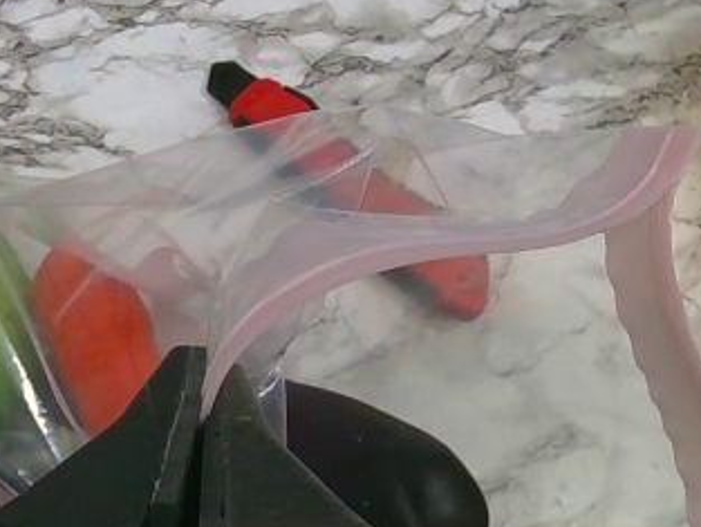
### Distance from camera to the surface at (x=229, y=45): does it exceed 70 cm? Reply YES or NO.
NO

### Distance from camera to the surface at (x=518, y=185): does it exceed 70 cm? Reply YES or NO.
NO

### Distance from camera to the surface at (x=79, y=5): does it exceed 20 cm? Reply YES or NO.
YES

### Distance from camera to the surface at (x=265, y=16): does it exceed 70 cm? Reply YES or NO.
NO

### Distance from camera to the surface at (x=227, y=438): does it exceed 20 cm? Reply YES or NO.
NO

